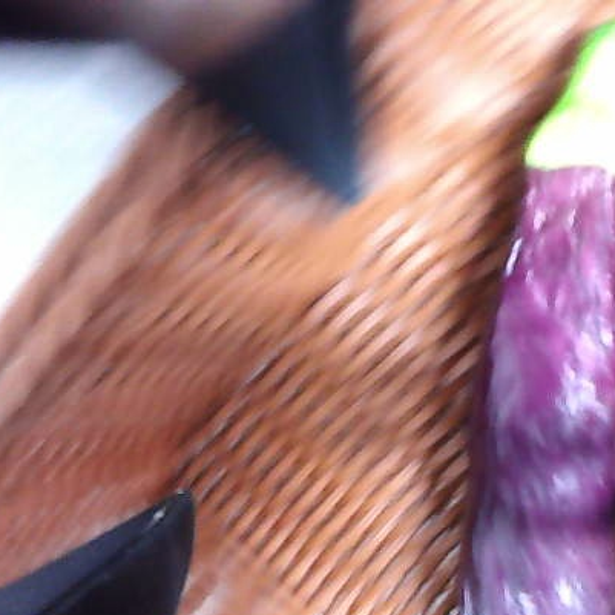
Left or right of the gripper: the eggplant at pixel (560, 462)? right
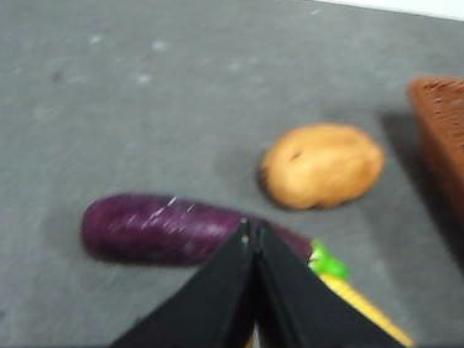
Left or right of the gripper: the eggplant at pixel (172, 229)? left
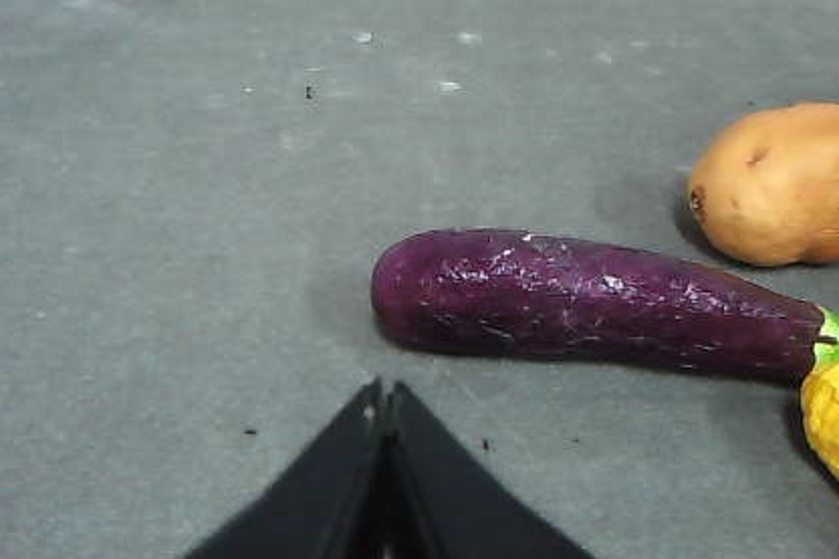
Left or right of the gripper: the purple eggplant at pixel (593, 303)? right
